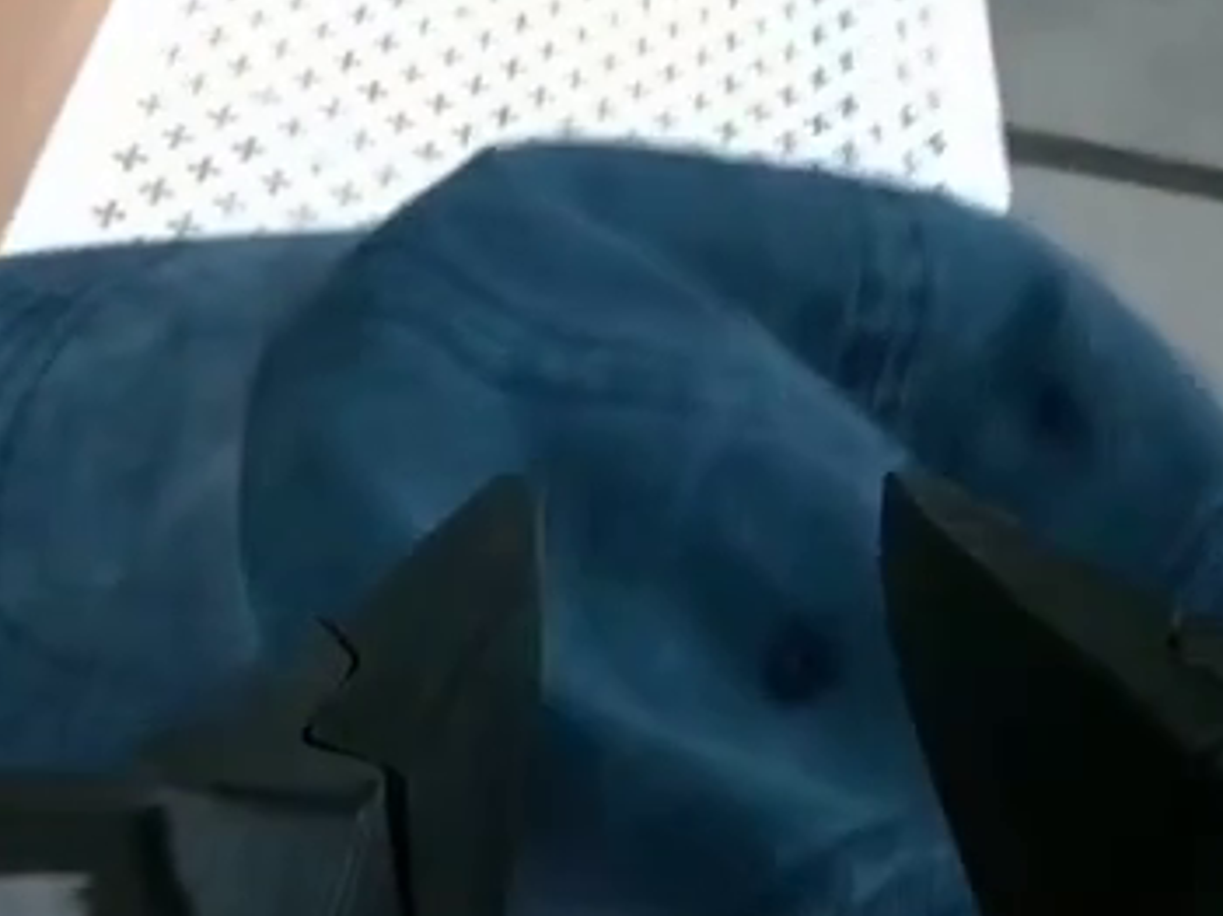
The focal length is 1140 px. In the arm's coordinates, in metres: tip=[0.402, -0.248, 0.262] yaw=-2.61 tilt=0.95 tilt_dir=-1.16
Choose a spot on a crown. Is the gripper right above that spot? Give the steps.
Crown: pixel (707, 522)
Going straight down, the gripper lands at: (516, 899)
Error right in the image ≈ 0.011 m
Error up in the image ≈ 0.026 m
Image right, in the arm's axes = (cos(yaw), sin(yaw)) = (cos(-2.61), sin(-2.61)) = (-0.862, -0.507)
Image up, in the arm's axes = (-sin(yaw), cos(yaw)) = (0.507, -0.862)
Move = error right · image right + error up · image up = 0.011 · (-0.862, -0.507) + 0.026 · (0.507, -0.862) = (0.004, -0.028) m
Target = tip + move = (0.402, -0.248) + (0.004, -0.028) = (0.406, -0.276) m
Length of the move = √(0.004² + (-0.028)²) = 0.028 m
Lined up (within 0.02 m)? 0.028 ≥ 0.02, so no
